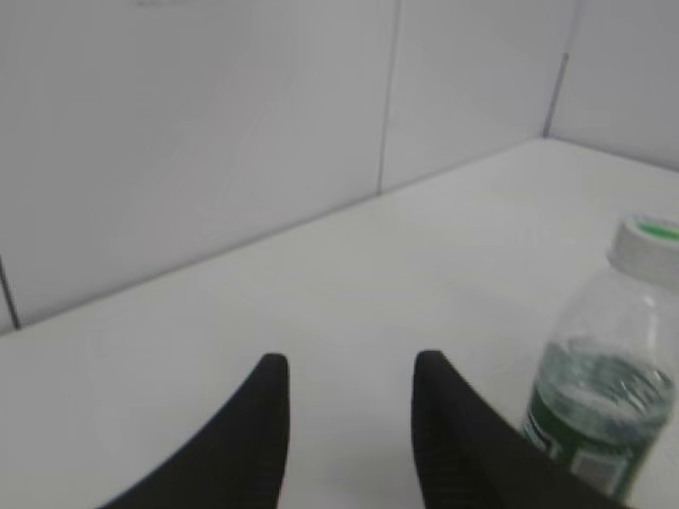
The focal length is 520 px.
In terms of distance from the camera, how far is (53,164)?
396mm

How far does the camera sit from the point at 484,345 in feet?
1.39

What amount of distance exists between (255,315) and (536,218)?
0.37 m

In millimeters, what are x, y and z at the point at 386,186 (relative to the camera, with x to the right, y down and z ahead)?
(63, -68, 694)

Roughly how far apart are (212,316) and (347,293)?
122mm

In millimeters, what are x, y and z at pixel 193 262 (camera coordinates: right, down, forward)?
(-145, 25, 520)

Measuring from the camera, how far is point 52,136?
15.22 inches

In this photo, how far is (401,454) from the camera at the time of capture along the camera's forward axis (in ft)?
1.07

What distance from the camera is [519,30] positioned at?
2.570 feet

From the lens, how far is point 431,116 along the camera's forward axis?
70.9cm

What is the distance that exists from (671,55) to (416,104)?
0.46 m

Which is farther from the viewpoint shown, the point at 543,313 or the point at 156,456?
the point at 543,313

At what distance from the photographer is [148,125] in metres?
0.43

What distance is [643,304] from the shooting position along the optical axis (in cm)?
26.5

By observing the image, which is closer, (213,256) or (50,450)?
(50,450)

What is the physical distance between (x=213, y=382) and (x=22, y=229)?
0.19 m

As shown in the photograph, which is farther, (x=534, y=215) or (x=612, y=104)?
(x=612, y=104)

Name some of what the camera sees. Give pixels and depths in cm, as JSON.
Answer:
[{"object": "bottle", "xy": [599, 407], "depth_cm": 26.8}]
